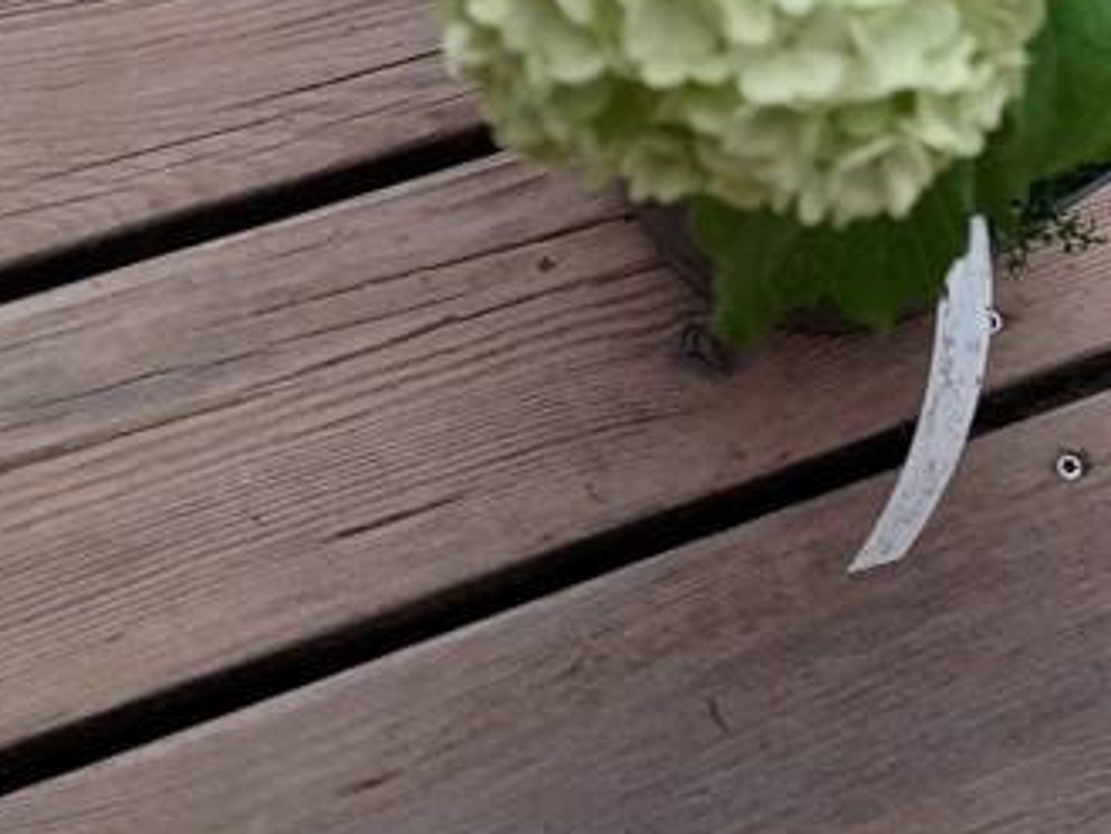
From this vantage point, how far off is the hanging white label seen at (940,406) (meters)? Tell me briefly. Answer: The hanging white label seen at (940,406) appears at a camera distance of 0.748m.
